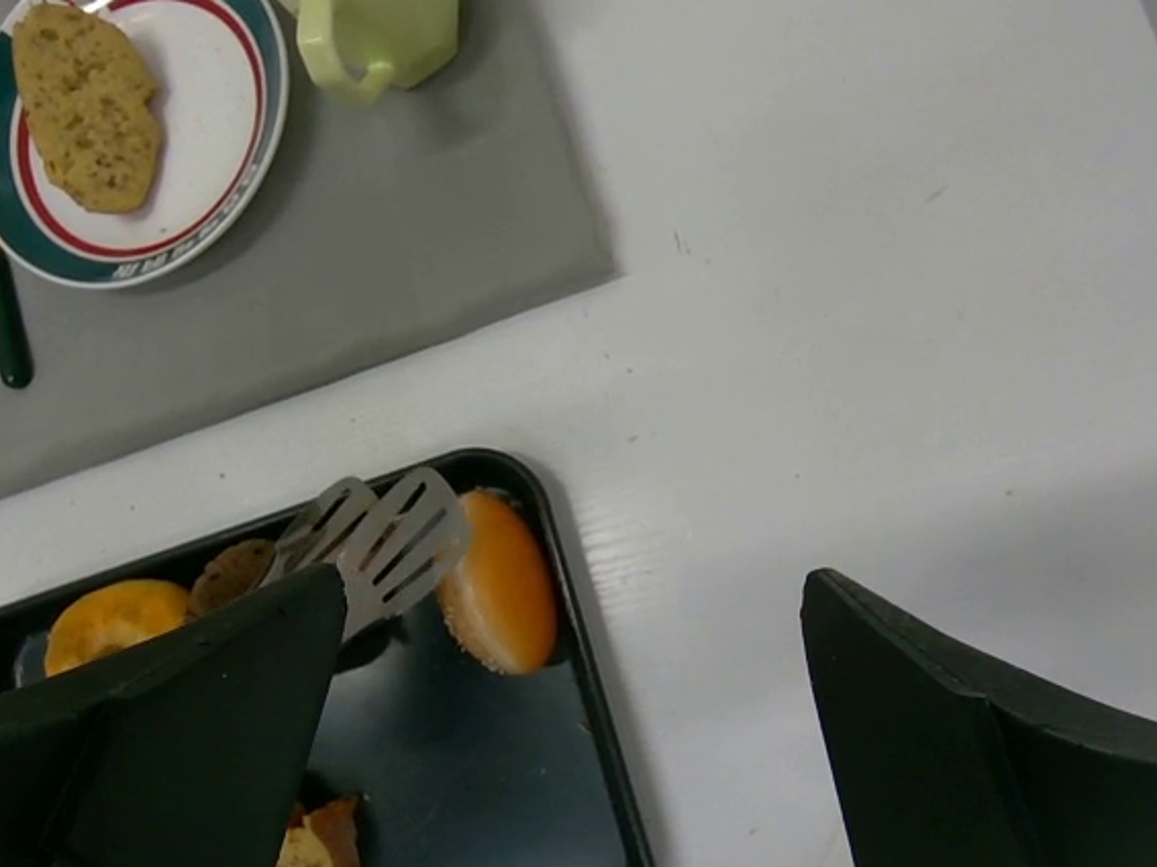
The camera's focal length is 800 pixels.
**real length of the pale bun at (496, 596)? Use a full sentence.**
Judging from the image, the pale bun at (496, 596) is about 0.082 metres long.

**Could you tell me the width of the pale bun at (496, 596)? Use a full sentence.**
The width of the pale bun at (496, 596) is 0.051 metres.

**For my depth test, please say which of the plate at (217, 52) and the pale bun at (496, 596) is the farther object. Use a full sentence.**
Of the plate at (217, 52) and the pale bun at (496, 596), the one sitting further away is the plate.

